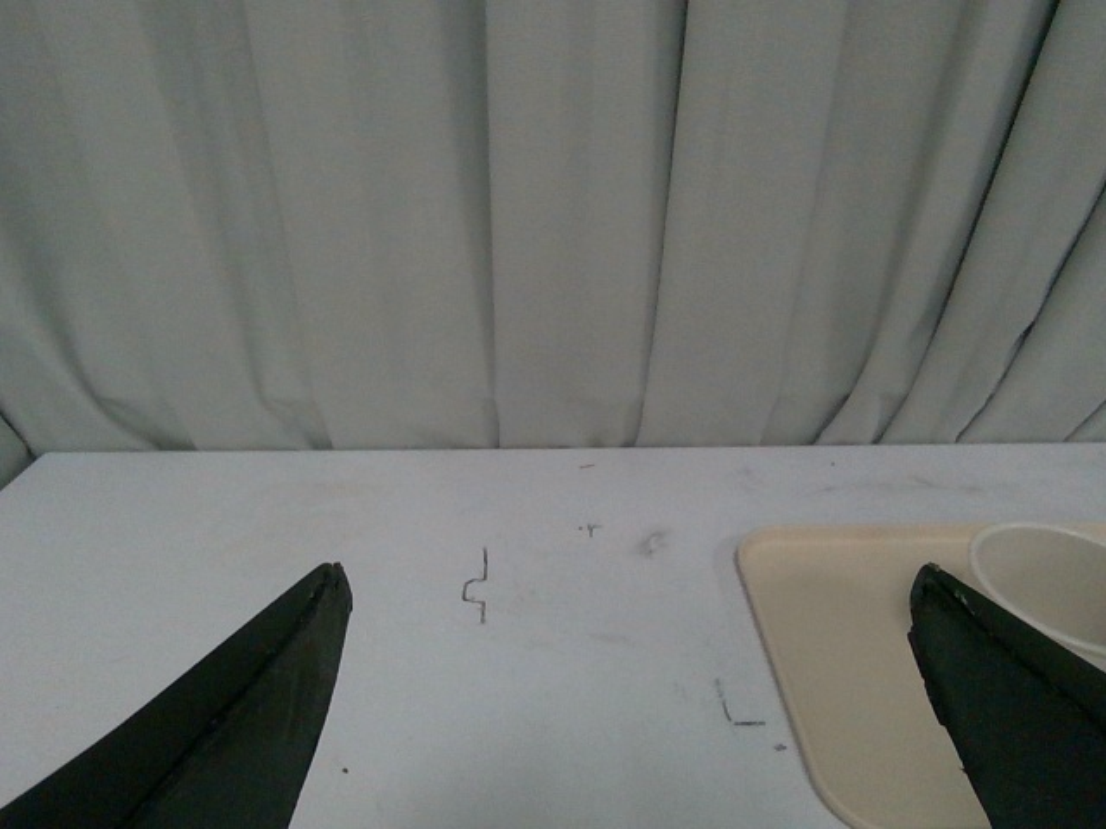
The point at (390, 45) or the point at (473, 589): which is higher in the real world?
Of the point at (390, 45) and the point at (473, 589), the point at (390, 45) is higher.
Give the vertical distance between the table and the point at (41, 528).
The point at (41, 528) is 0.0cm above the table.
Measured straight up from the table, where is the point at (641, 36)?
The point at (641, 36) is 31.8cm above the table.
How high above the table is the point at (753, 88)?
Relative to the table, the height of the point at (753, 88) is 29.0cm.
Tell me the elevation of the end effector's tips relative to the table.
To bring its tips level with the table, the hand must descend 25.5cm.
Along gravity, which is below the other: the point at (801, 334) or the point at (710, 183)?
The one that's lower is the point at (801, 334).
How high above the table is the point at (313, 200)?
Relative to the table, the height of the point at (313, 200) is 22.4cm.
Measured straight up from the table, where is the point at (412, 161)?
Measured up from the table, the point at (412, 161) is at 24.8cm.
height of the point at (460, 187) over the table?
Measured up from the table, the point at (460, 187) is at 23.0cm.
